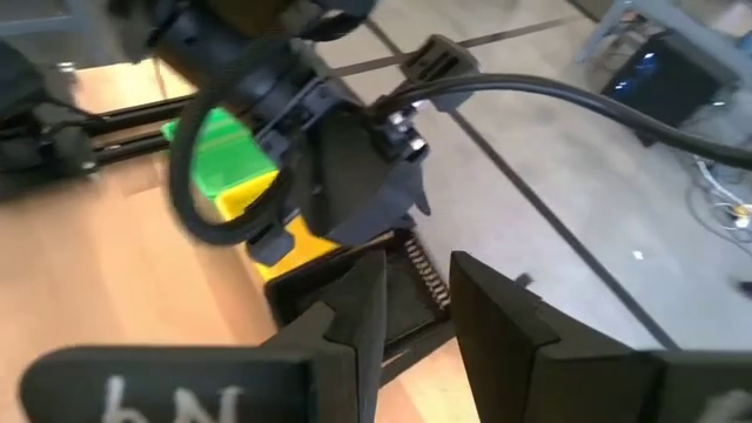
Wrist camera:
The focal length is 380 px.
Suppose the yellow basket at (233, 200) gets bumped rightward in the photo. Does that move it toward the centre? Yes
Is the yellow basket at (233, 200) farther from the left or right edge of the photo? Right
